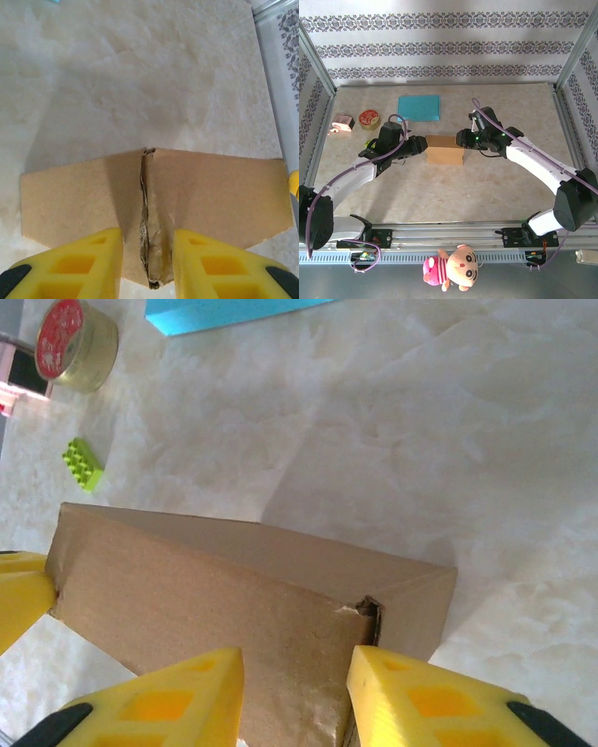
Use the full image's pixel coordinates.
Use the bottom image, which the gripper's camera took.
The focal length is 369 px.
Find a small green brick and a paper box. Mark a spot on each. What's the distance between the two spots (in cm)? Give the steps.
Small green brick: at (81, 465), depth ≈ 40.7 cm
Paper box: at (215, 598), depth ≈ 11.5 cm
Difference in the image plane ≈ 23.5 cm
Depth difference = 40.7 − 11.5 = 29.2 cm
Straight-line distance = √(difference in the image plane² + depth difference²) = √(23.5² + 29.2²) = 37.5 cm
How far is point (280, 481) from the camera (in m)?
0.291
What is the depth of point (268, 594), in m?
0.105
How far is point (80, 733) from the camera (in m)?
0.056
